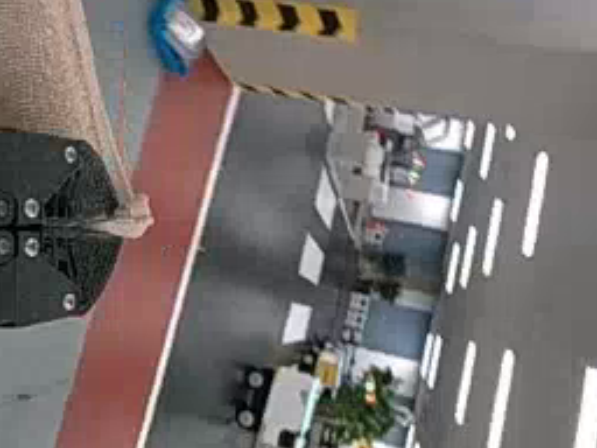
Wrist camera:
est. distance the spot at pixel (392, 267) to the spot at pixel (211, 372) (m): 11.57
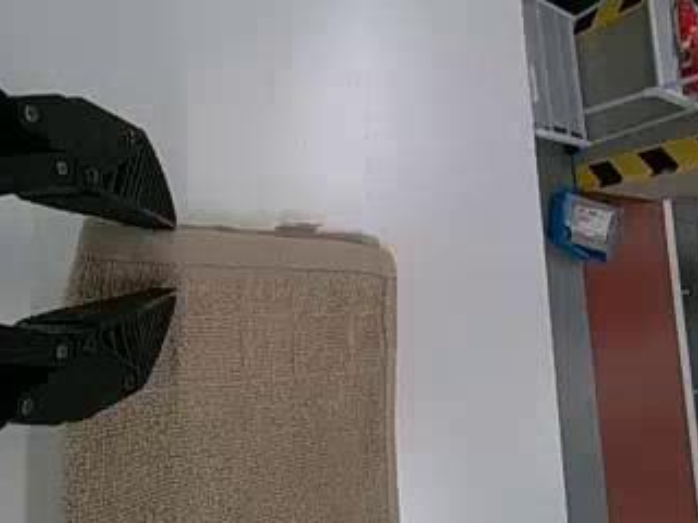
est. distance the spot at pixel (544, 284) to the towel at (278, 369) (m): 0.23
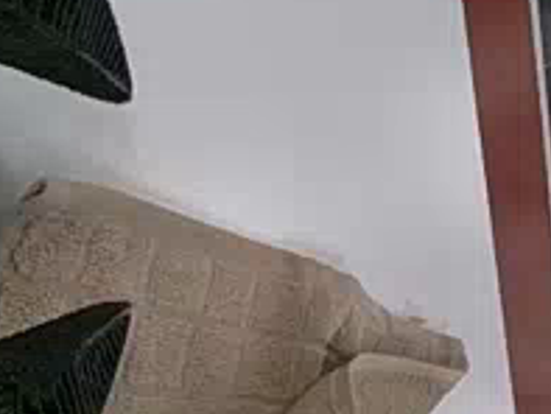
est. distance the spot at pixel (426, 99) to the spot at pixel (334, 96) (m): 0.09
